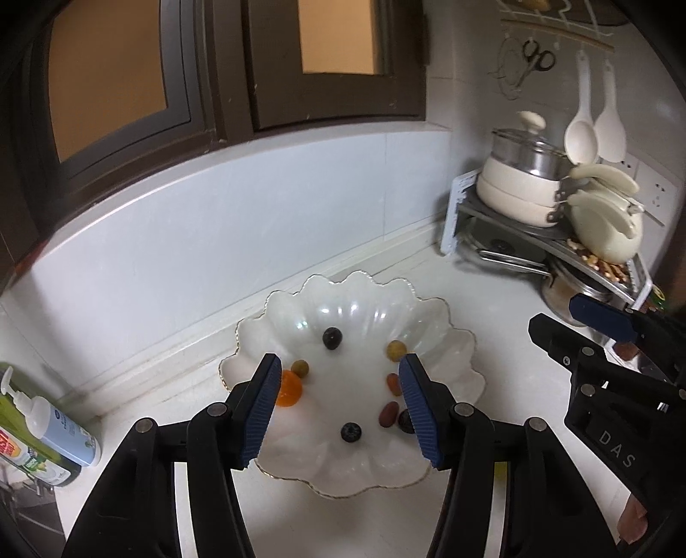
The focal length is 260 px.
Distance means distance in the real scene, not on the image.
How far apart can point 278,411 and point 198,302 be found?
173 millimetres

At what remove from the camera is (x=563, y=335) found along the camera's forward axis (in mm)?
99

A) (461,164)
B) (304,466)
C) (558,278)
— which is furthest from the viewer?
(461,164)

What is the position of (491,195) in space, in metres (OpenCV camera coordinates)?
(0.258, -0.163, 0.374)

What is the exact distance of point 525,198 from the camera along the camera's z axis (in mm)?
325

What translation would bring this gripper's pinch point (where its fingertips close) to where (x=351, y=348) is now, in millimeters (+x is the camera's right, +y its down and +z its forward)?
(17, 43, 219)

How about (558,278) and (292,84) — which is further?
(558,278)

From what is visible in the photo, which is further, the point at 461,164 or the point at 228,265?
the point at 461,164

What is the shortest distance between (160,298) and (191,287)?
0.144 feet

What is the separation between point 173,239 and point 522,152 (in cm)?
50.4

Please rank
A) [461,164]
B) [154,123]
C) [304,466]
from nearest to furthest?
[304,466] < [154,123] < [461,164]

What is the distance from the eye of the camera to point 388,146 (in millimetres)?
356

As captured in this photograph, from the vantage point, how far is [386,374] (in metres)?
0.32

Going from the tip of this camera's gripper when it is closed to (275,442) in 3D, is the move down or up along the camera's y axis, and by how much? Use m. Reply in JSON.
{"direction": "down", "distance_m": 0.125}

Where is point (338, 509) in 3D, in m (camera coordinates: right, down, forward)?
(-0.001, 0.223, 0.201)

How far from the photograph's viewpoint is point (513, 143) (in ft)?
0.99

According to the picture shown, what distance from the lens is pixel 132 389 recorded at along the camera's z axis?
28.1 cm

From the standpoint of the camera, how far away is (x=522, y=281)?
44.7cm

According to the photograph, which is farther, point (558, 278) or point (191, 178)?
point (558, 278)

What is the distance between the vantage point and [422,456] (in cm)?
20.4

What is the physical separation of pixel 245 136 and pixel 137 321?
0.28 m

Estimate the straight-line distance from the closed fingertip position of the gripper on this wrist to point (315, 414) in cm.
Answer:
18.7

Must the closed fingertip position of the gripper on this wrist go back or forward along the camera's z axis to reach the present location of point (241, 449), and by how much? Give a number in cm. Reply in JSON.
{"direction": "back", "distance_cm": 6.7}

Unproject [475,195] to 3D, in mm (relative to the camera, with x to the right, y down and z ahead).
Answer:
(255, -181, 425)

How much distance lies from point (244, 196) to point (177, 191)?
80 millimetres

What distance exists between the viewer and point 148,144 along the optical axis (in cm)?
26.4

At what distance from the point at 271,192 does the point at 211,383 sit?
10.52 inches
